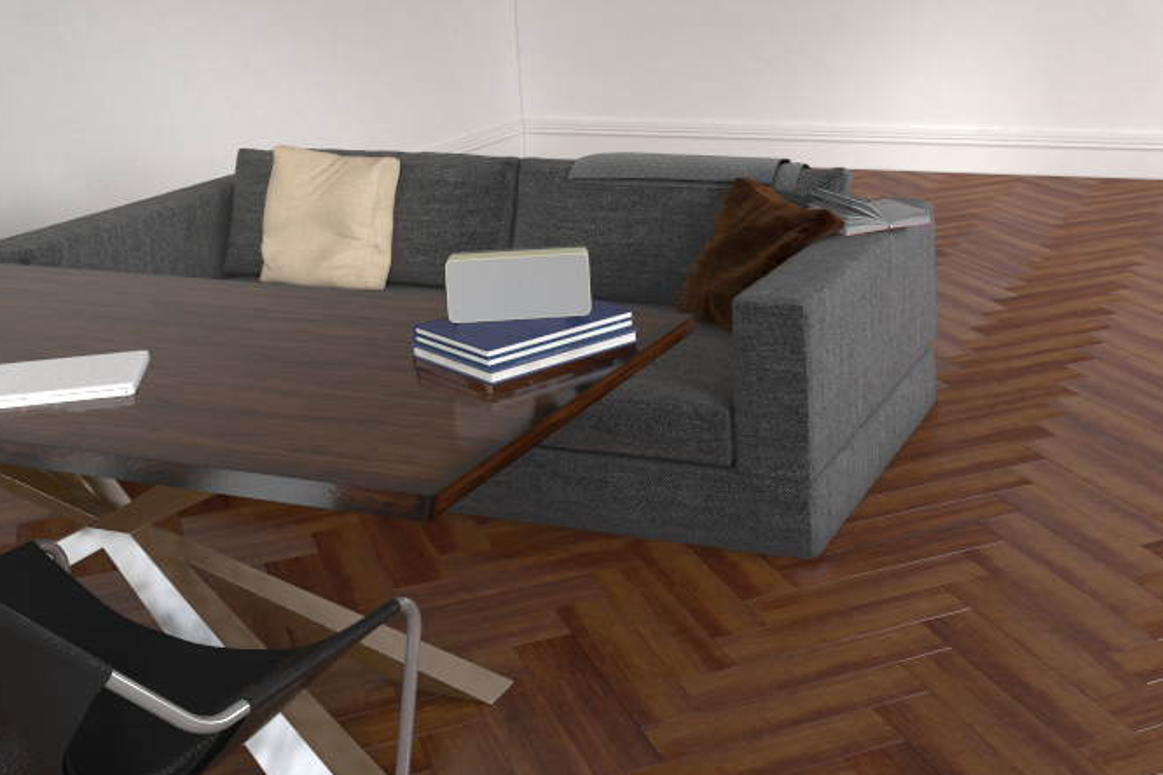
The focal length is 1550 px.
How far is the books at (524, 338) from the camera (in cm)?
301.4
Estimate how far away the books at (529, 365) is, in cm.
300.3
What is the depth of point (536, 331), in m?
3.002
